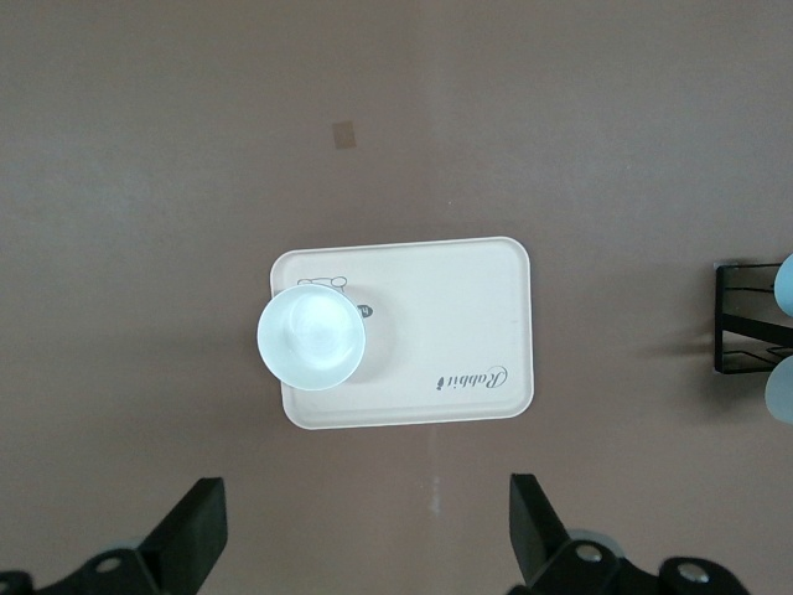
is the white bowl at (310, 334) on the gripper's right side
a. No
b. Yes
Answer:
a.
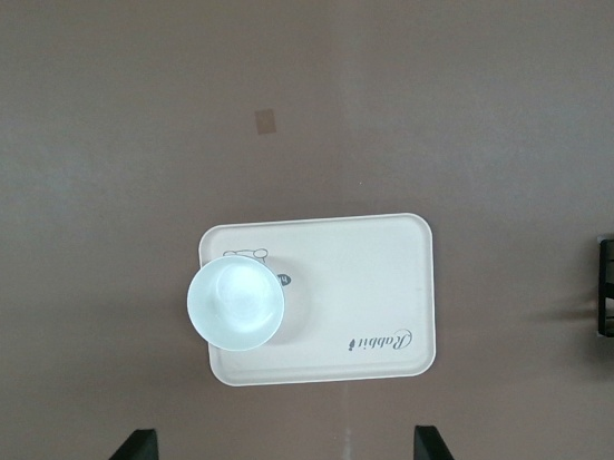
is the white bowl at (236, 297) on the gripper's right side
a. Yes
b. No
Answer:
b.
